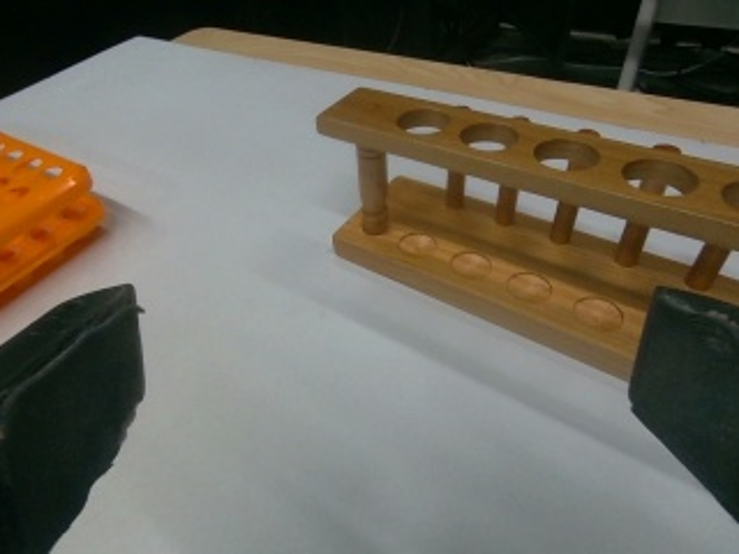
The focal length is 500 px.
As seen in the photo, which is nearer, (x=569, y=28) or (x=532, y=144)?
(x=532, y=144)

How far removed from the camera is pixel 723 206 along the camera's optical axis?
16.2 cm

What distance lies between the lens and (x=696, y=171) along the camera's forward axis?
0.571 ft

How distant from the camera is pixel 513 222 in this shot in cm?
27.1

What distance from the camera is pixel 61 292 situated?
0.279 m

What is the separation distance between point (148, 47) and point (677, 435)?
2.113ft

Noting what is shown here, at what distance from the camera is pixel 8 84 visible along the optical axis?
1001 millimetres

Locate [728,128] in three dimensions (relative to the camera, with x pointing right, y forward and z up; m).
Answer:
(0.263, 0.386, 0.110)

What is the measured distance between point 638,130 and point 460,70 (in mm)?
195

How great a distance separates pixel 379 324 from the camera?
247 millimetres

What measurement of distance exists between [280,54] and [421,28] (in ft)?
3.747

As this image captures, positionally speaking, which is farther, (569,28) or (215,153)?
(569,28)

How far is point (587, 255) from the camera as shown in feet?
0.823

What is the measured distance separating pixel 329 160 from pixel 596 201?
0.218m

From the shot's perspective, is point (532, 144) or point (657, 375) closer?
point (657, 375)

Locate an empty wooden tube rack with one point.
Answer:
(585, 218)

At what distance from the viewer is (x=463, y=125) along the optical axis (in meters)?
0.208

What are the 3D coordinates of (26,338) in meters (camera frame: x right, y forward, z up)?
(-0.047, 0.065, -0.008)
